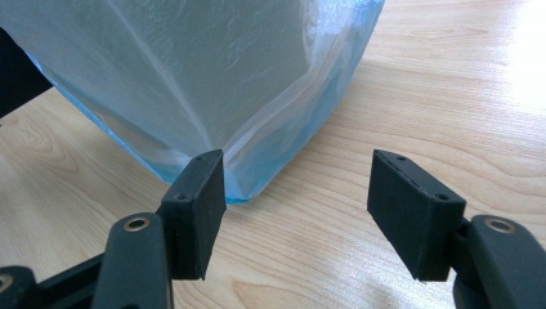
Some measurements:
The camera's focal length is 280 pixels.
Question: Order pixel (26, 216) and pixel (474, 182) by distance to the camera: which is closest? Reply in plain English.
Answer: Pixel (474, 182) is closest.

Question: Calculate the distance from pixel (526, 213) to pixel (26, 216). A rough figure will do. Reply in plain English.
Answer: Roughly 354 mm in a straight line.

Question: Determine whether pixel (526, 213) is located at a distance greater than 200 mm from the camera.
Answer: no

Question: How much farther off is pixel (412, 19) than pixel (253, 289)? A rough figure will do. Reply in plain English.
Answer: Close to 150 mm.

Question: Looking at this photo, what's the depth of pixel (477, 68)? A rough figure will do. Reply in plain English.
Answer: Maybe 214 mm.

Question: How much distance separates the camera from pixel (65, 233)? A rough figure will do. Reply in plain English.
Answer: 214 mm or so.

